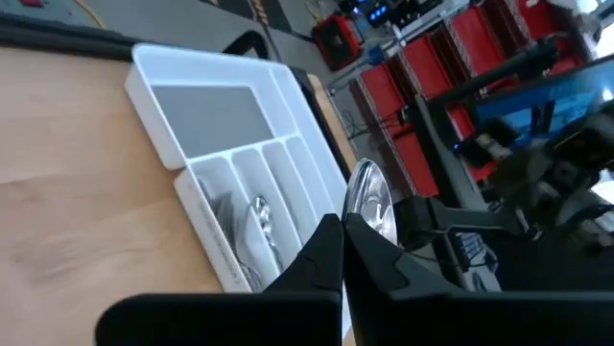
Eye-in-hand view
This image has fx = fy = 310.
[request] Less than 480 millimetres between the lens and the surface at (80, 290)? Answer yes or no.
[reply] yes
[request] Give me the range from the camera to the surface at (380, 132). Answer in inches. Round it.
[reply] 100 inches, roughly.
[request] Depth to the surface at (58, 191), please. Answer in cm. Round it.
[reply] About 24 centimetres from the camera.
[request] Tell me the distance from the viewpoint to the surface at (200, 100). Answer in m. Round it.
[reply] It's 0.40 metres away.
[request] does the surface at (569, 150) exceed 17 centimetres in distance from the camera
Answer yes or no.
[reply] yes
